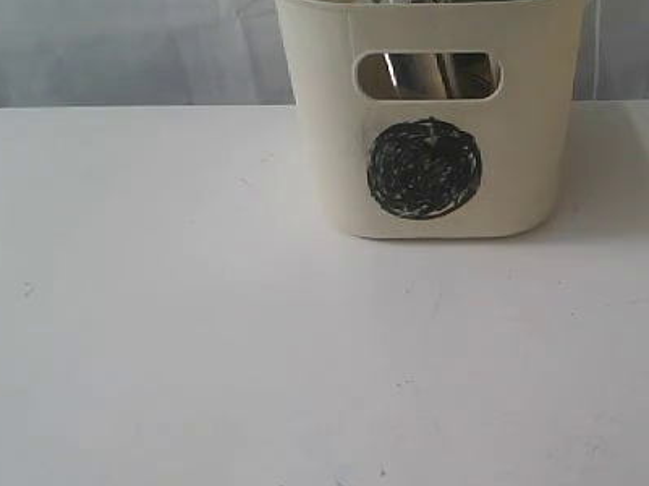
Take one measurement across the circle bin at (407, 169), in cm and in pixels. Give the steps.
Real span: about 15.3 cm
Opposite edges: (300, 116), (567, 116)
Span in the image = 567 - 300 = 267 px
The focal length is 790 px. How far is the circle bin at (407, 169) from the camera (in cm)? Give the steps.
Depth = focal length * real span / span in the image = 790 * 15.3 / 267 = 45.3 cm
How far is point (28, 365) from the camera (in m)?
0.407
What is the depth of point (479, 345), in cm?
41.3
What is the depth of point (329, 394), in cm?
38.3
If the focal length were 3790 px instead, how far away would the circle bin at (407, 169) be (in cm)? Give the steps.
Depth = focal length * real span / span in the image = 3790 * 15.3 / 267 = 217.2 cm
